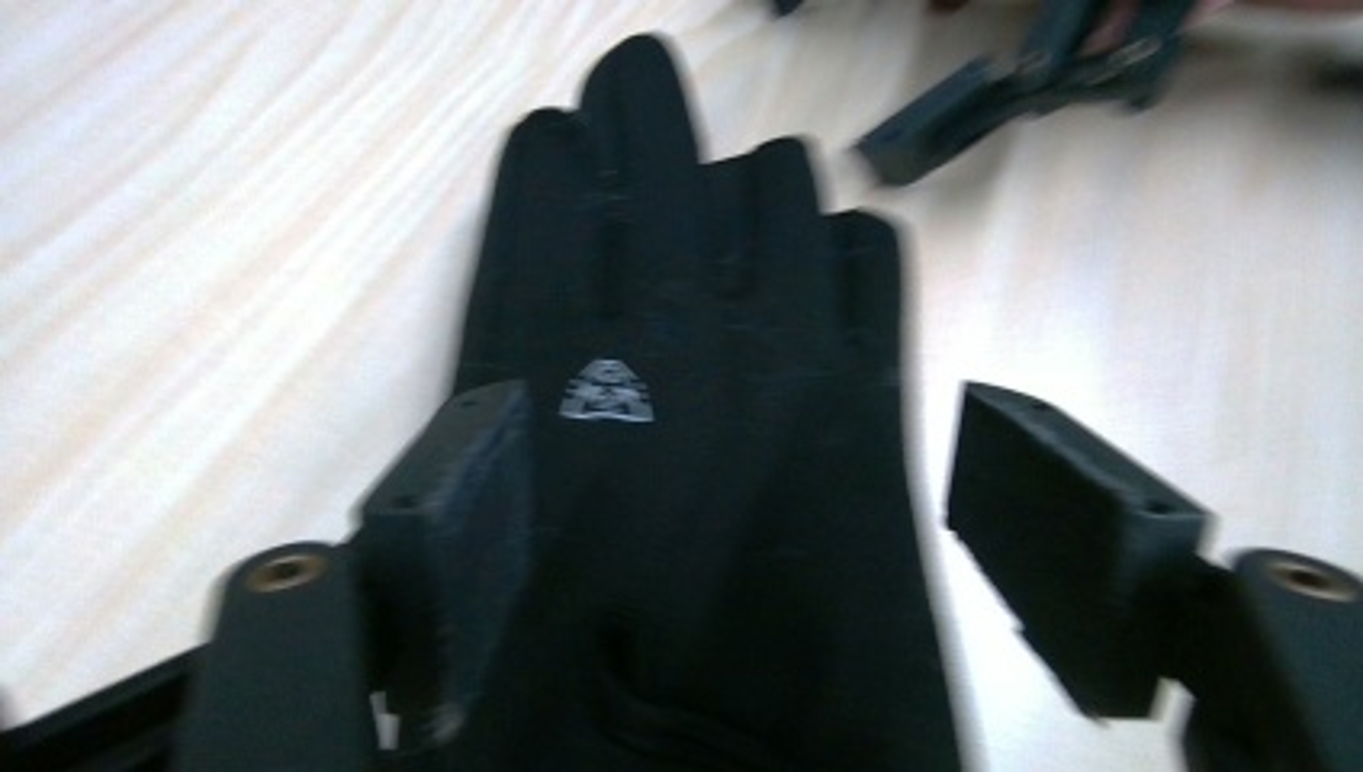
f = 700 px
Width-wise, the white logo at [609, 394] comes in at 1.9 centimetres.
